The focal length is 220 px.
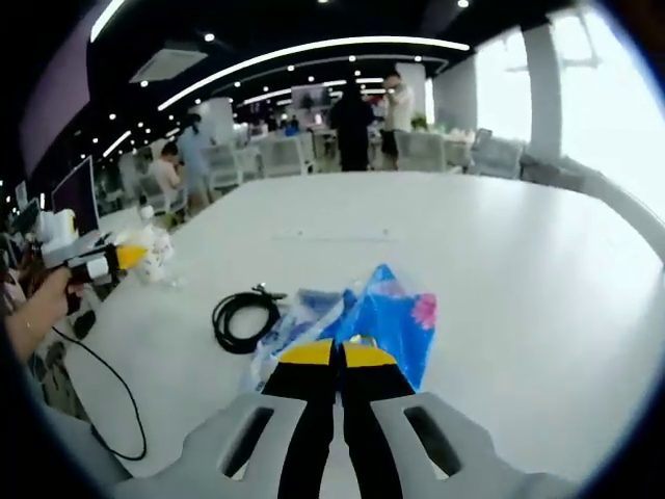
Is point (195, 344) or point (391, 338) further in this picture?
point (195, 344)

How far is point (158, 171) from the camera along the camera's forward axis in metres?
1.74

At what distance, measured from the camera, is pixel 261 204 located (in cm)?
73.0

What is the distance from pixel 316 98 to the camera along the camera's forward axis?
2.68 meters

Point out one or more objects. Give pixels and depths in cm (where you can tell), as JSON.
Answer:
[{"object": "thin black cord", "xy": [132, 398]}, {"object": "monitor", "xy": [75, 197]}, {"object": "blue plastic packet", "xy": [394, 315], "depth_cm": 14.8}, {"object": "coiled black cable", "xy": [240, 315]}, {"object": "cup", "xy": [156, 253], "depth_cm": 33.0}]

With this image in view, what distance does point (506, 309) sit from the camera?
0.25 metres

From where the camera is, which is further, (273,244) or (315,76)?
(315,76)

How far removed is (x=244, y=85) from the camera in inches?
162.26

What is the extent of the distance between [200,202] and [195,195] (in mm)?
112

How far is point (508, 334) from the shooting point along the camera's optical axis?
216mm

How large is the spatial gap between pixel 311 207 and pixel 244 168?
6.757ft

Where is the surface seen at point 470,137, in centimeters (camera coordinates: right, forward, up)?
(188.5, 243.0, 151.9)

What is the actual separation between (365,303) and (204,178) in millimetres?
2793

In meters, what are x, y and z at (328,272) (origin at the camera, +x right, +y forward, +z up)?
(-0.014, 0.381, -0.048)

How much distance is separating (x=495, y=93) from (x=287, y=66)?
4320 millimetres

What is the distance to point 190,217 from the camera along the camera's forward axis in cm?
235.2

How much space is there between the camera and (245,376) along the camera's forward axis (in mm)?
218
